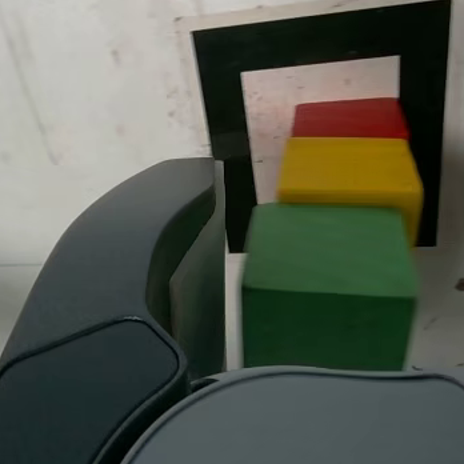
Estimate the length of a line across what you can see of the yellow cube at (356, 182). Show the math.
Physical size: about 3.9 cm
Endpoints: (282, 169), (421, 194)
Size in the image = sqrt((421 - 282)^2 + (194 - 169)^2) = 141 px
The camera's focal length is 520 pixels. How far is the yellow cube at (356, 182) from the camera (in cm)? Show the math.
Depth = focal length * physical size / size in the image = 520 * 3.9 / 141 = 14.4 cm
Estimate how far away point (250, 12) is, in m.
0.199
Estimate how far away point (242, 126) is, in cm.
22.5
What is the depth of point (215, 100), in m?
0.220
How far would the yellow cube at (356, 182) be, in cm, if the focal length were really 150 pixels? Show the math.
Depth = focal length * physical size / size in the image = 150 * 3.9 / 141 = 4.1 cm
